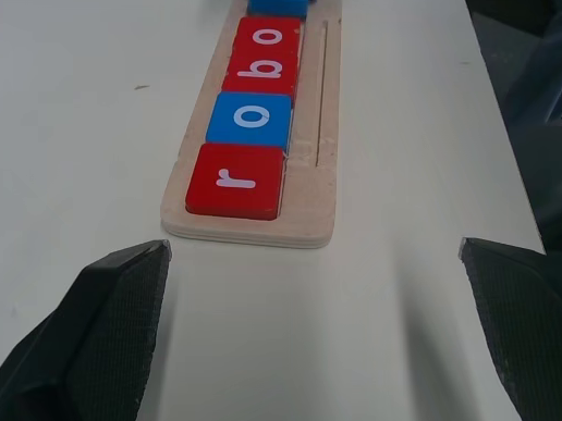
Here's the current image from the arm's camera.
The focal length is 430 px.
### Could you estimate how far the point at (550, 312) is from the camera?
about 70 millimeters

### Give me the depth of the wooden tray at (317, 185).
about 149 millimeters

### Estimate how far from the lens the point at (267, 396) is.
about 115 millimeters

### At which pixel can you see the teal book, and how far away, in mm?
not in view

